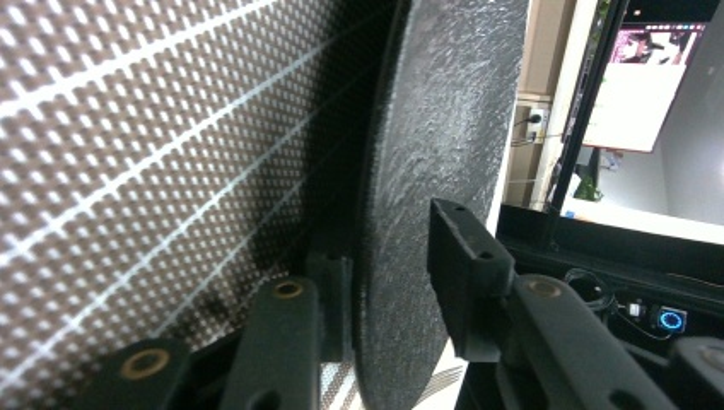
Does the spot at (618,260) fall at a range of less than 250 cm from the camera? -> yep
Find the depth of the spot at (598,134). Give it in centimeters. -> Somewhere near 175.0 cm.
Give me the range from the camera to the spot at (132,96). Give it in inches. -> It's 1.9 in away.
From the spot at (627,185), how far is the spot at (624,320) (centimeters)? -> roughly 273.7 cm
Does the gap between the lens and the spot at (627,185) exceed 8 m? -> nope
